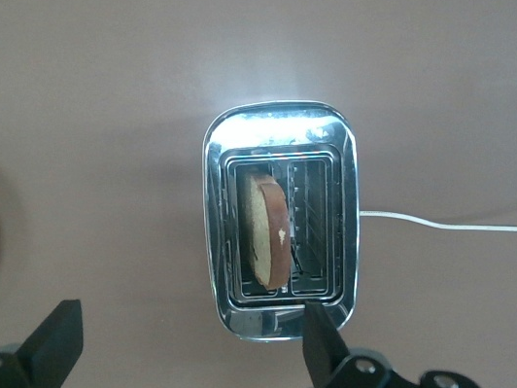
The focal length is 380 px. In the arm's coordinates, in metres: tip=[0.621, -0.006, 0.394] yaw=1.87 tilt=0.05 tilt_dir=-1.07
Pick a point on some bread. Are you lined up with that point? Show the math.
Bread: pixel (265, 211)
Going straight down, the gripper lands at: (219, 206)
Offset right in the picture ≈ 0.042 m
Offset up in the picture ≈ 0.005 m
Picture right, in the arm's axes = (cos(yaw), sin(yaw)) = (cos(1.87), sin(1.87)) = (-0.295, 0.956)
Picture up, in the arm's axes = (-sin(yaw), cos(yaw)) = (-0.956, -0.295)
Move = offset right · picture right + offset up · picture up = 0.042 · (-0.295, 0.956) + 0.005 · (-0.956, -0.295) = (-0.017, 0.039) m
Goal = tip + move = (0.621, -0.006) + (-0.017, 0.039) = (0.604, 0.033) m
Length of the move = √((-0.017)² + 0.039²) = 0.043 m
Lined up (within 0.02 m)? 0.043 ≥ 0.02, so no
